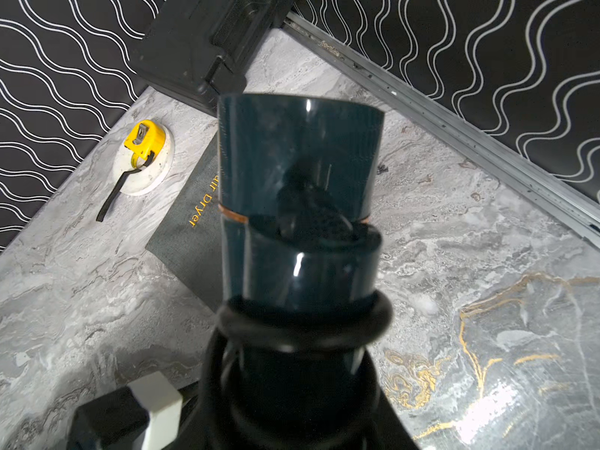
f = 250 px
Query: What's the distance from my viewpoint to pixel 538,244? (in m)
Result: From the viewpoint of this photo, pixel 538,244 is 0.230m away.
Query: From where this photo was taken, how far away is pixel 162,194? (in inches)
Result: Pixel 162,194 appears at a camera distance of 15.6in.
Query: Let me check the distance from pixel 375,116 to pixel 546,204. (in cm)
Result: The actual distance between pixel 375,116 and pixel 546,204 is close to 26.2cm.
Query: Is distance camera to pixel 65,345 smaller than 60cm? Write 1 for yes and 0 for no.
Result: 1
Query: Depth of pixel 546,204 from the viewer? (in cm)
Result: Pixel 546,204 lies at roughly 23.5cm from the camera.
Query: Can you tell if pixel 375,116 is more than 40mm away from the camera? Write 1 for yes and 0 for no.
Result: 1
